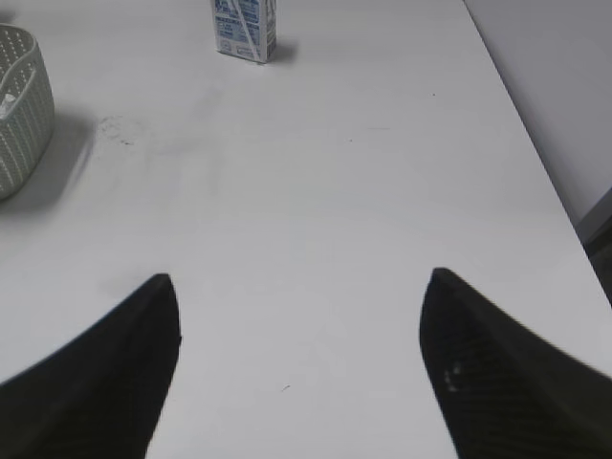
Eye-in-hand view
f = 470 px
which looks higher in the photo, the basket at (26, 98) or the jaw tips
the basket at (26, 98)
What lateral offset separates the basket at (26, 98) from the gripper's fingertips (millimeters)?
230 mm left
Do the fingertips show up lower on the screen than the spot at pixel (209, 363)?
no
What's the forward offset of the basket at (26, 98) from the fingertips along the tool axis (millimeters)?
313 mm
